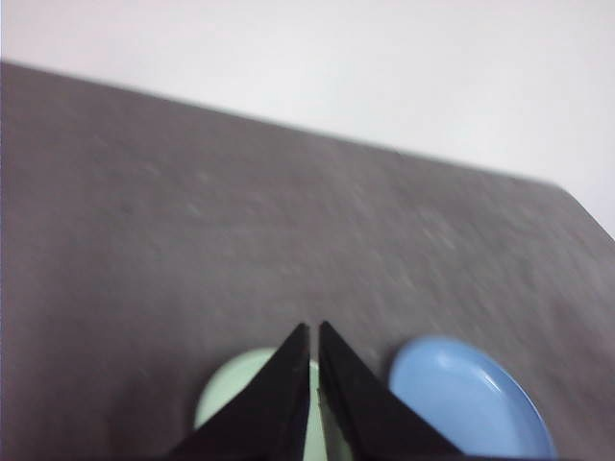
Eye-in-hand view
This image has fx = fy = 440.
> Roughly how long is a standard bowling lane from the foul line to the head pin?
A standard bowling lane is about 18 metres, or 60 feet, from the foul line to the head pin.
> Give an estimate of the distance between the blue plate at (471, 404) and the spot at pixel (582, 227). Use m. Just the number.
0.728
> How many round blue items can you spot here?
Just one
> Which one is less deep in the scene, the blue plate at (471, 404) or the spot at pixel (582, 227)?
blue plate at (471, 404)
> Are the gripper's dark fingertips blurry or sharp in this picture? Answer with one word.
Blurry
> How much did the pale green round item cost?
Can't tell from the photo
